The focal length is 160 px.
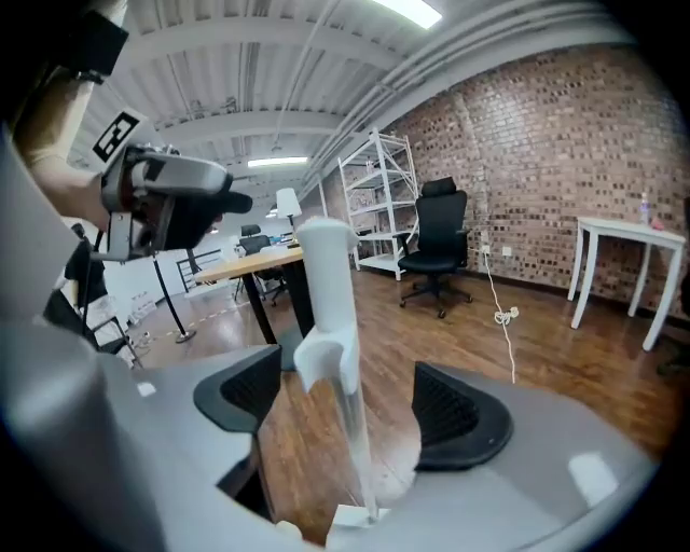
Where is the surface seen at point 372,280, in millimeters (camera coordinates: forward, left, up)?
(2267, -357, -120)

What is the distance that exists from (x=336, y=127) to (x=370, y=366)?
3404 millimetres

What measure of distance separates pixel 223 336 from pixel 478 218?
2.977 meters

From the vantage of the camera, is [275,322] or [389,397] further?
[275,322]

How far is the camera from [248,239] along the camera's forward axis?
217.6 cm

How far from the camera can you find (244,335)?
1347 mm

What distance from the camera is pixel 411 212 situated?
223.5 centimetres

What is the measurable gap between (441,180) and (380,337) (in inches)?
59.35

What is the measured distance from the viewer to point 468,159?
1.308 meters

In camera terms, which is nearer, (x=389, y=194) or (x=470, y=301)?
(x=470, y=301)

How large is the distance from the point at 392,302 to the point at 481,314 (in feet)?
2.632

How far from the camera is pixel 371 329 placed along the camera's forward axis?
1228 millimetres

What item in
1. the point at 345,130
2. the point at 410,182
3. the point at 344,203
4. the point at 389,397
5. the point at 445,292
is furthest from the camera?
the point at 344,203

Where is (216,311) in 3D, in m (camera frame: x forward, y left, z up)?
(2.034, 1.984, -0.587)

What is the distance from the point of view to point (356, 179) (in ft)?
10.056

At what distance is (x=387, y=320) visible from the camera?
129.9cm

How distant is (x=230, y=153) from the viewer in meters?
2.505
